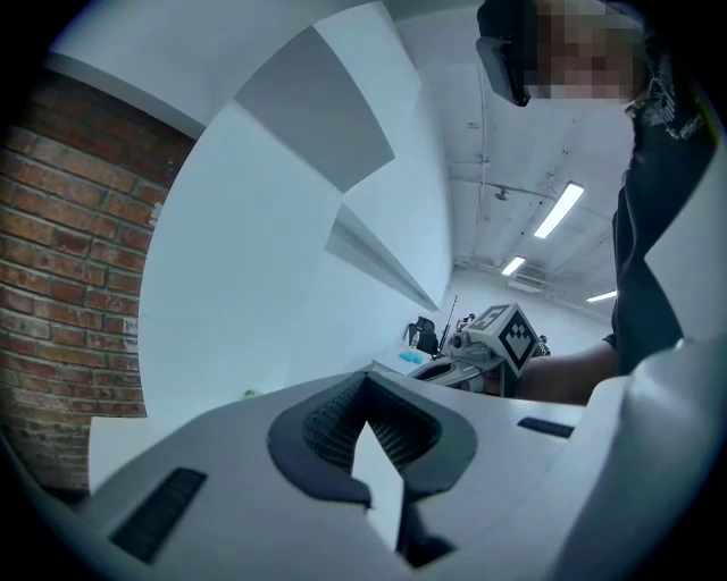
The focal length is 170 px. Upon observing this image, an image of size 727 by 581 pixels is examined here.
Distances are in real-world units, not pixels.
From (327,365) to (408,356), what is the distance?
0.793 metres

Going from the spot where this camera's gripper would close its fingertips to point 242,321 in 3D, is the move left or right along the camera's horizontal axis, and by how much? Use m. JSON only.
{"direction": "left", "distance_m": 0.295}

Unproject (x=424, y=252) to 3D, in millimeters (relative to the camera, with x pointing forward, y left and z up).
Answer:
(1619, -604, 379)

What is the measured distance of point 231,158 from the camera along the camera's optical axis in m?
0.236

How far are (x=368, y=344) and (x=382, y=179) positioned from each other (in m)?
1.246

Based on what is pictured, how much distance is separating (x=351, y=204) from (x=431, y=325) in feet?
7.165

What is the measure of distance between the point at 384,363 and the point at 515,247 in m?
4.100

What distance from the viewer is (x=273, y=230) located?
367mm

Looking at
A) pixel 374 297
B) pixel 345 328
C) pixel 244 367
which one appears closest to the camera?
pixel 244 367

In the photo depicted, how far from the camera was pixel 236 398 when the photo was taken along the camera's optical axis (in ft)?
1.218

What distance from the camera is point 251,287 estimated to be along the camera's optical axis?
362 millimetres

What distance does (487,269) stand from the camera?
14.325 ft

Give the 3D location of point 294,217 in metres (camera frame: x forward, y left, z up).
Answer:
(0.403, 0.174, 0.188)

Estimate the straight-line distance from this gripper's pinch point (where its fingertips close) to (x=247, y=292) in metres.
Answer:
0.372

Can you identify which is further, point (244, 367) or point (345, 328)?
point (345, 328)

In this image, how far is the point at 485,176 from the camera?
5.722 feet

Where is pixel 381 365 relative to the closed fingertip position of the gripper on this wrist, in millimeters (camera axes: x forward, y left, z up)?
(1084, -125, -498)

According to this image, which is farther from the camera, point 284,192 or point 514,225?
point 514,225

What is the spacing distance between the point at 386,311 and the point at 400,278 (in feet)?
1.184

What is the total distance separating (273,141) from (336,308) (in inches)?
31.73

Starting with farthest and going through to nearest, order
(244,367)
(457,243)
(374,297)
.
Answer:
(457,243) → (374,297) → (244,367)

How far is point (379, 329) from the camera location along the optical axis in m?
1.594

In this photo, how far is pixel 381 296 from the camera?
1427 mm

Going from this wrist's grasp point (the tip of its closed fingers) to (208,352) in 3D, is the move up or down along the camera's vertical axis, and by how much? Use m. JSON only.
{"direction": "down", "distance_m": 0.086}

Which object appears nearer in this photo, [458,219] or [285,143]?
[285,143]

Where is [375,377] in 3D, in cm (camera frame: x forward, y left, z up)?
(9.9, -0.8, -5.3)

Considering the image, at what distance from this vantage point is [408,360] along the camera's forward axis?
144.5cm
